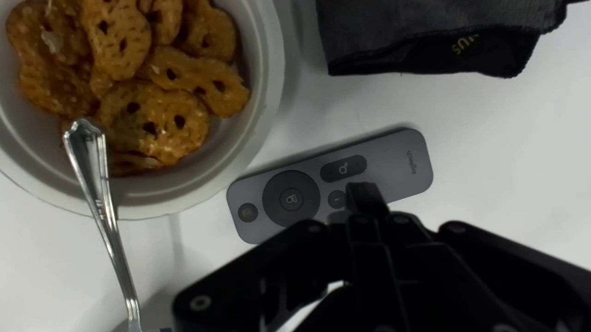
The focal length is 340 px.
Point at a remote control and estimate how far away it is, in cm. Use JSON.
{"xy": [294, 192], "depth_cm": 22.9}
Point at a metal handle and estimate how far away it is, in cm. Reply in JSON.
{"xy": [85, 141], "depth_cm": 15.6}
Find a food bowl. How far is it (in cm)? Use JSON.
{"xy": [157, 194], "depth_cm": 17.7}
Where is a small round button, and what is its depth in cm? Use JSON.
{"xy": [247, 210], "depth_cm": 22.8}
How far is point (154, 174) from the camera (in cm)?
19.3
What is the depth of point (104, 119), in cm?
18.9
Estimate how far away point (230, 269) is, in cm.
9.8
